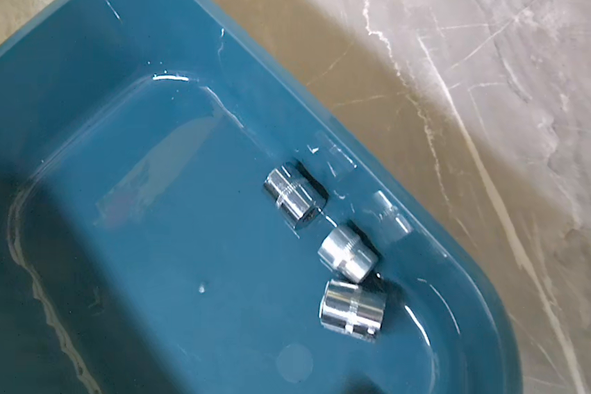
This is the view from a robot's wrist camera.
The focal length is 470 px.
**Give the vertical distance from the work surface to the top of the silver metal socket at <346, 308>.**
0.021 m

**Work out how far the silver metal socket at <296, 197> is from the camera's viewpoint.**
0.219 m

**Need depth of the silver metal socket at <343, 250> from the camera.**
0.209 m

